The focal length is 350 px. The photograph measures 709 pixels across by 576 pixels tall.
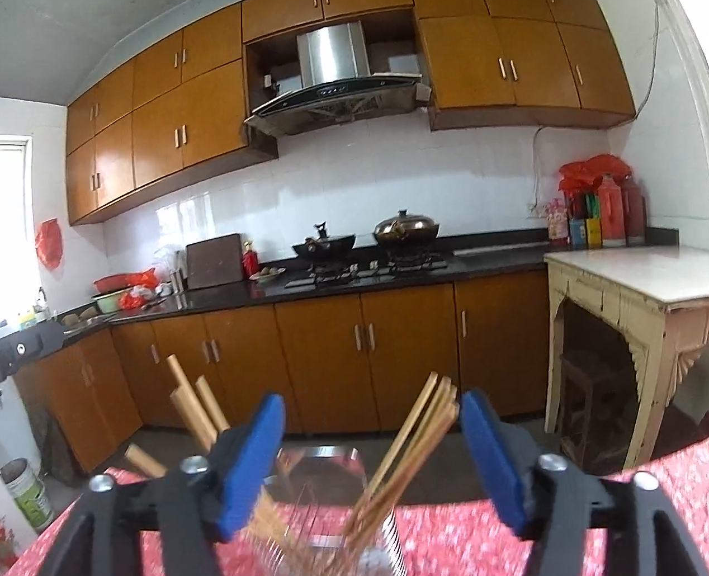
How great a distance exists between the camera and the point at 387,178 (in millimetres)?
1798

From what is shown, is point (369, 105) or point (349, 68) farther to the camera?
point (369, 105)

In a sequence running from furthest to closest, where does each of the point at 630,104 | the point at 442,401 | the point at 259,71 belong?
the point at 259,71
the point at 630,104
the point at 442,401

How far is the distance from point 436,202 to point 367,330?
2.770 ft

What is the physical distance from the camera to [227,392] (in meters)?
1.569

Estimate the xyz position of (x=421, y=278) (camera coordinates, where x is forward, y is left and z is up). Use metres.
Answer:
(1.313, -0.260, 0.037)

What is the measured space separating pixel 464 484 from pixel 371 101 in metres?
1.719

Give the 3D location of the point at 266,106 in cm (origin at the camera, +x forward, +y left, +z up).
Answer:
(138.0, 40.8, 83.1)

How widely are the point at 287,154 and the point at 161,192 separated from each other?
85.6 cm

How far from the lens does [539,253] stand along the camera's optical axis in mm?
1386

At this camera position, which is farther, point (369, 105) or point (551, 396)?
point (369, 105)

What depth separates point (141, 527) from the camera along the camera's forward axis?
0.061 m

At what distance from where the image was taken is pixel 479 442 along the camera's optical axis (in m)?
0.098

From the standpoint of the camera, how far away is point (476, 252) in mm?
1678

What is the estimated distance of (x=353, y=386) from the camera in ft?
4.777

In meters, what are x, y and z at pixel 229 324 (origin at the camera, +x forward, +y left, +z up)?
(1.484, 0.569, -0.159)

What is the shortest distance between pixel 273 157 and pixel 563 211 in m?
1.629

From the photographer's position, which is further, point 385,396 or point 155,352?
point 155,352

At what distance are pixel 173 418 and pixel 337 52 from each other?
2147 mm

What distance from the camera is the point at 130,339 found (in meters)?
1.620

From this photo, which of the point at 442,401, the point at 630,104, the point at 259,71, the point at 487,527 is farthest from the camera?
the point at 259,71

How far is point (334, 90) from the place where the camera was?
1336 millimetres

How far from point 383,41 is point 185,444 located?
252.6cm
